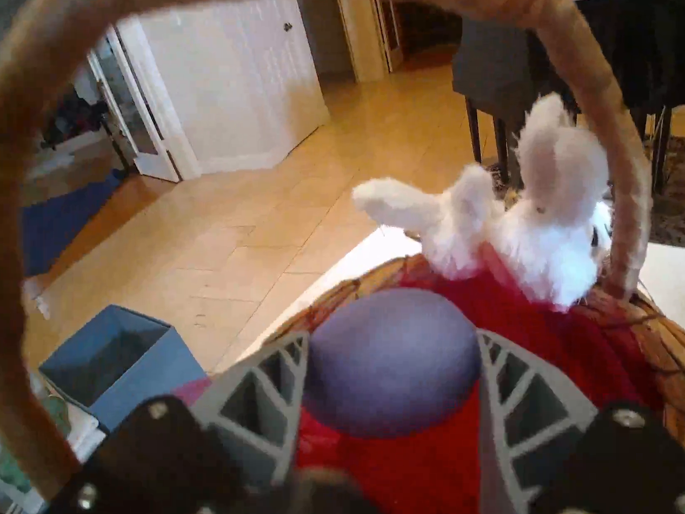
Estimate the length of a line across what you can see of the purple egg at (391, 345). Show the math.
Real span ≈ 4.0 cm
Endpoints: (390, 437), (393, 288)
Span in the image = √((393 - 390)² + (437 - 288)²) = 149 px
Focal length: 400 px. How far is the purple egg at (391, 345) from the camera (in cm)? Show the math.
Depth = focal length × real span / span in the image = 400 × 4.0 / 149 = 10.7 cm
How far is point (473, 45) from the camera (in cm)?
133.9
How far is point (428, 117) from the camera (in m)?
3.330
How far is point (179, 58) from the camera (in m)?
2.689
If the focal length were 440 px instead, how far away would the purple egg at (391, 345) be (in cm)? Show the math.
Depth = focal length × real span / span in the image = 440 × 4.0 / 149 = 11.8 cm
